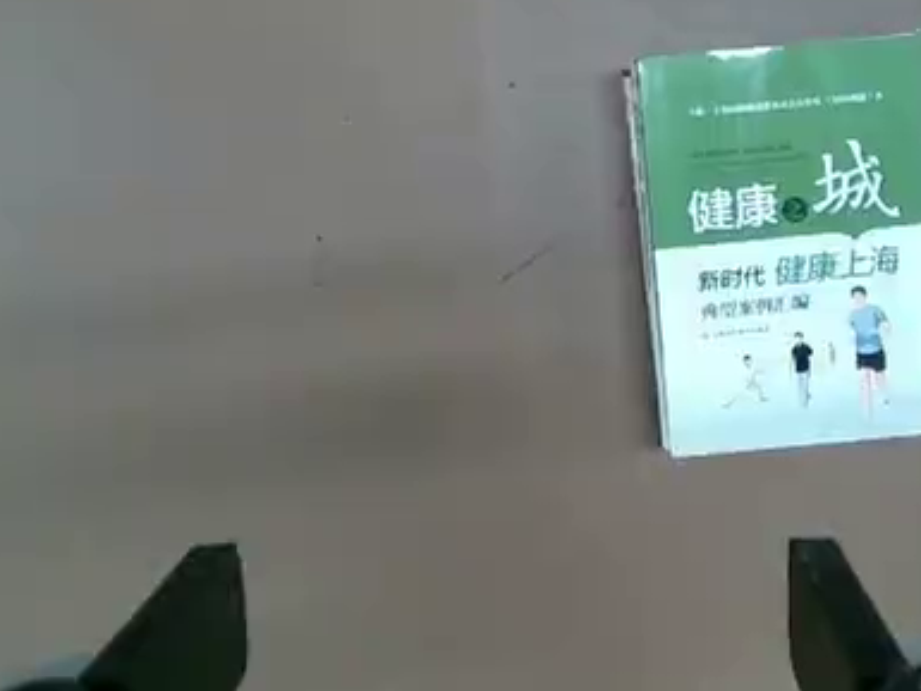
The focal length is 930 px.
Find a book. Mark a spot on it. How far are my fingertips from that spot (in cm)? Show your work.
Where the fingertips would meet: at (524, 546), depth ~ 15.6 cm
Book: at (788, 175), depth ~ 54.5 cm
Forward = object depth - fingertip depth = 54.5 - 15.6 = 38.9 cm
Right of the fingertips ~ 13.4 cm
Down from the fingertips ~ -8.2 cm
Straight-line distance = sqrt(forward**2 + right**2 + down**2) = sqrt(38.9**2 + 13.4**2 + (-8.2)**2) = 42.0 cm
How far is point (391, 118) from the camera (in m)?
0.579
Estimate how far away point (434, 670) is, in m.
0.603
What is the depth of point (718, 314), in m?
0.551
